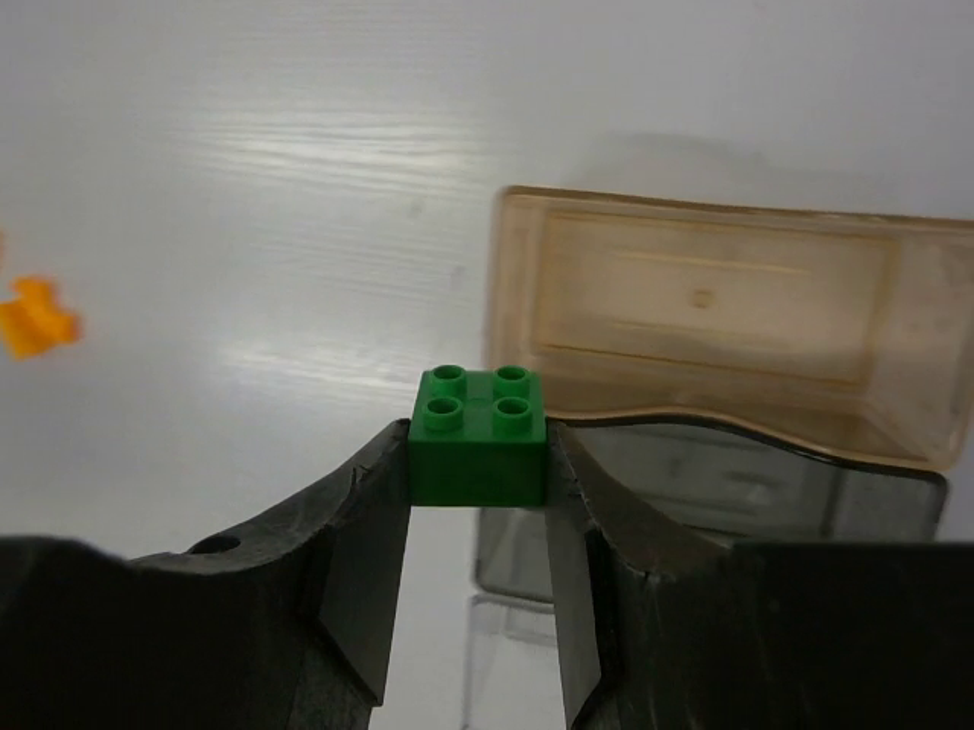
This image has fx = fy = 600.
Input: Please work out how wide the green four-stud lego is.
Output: approx. 3.1 cm
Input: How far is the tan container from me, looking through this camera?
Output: approx. 26.1 cm
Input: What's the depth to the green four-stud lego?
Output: approx. 13.3 cm
